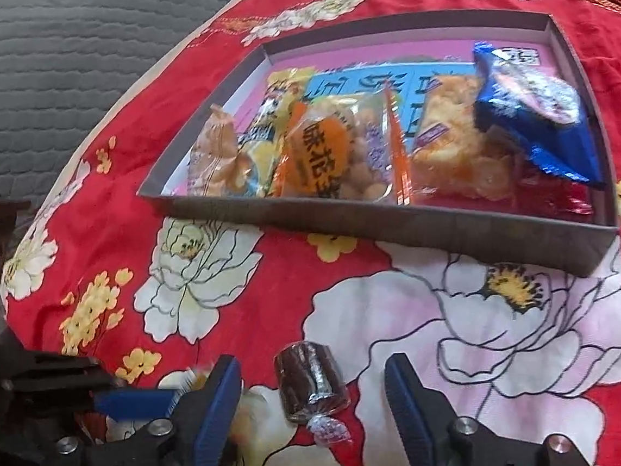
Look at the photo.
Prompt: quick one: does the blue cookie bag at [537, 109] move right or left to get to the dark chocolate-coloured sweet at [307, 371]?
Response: left

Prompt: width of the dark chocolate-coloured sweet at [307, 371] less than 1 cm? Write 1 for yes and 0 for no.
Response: 0

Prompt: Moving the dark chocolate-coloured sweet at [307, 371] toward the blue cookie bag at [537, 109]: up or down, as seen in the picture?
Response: up

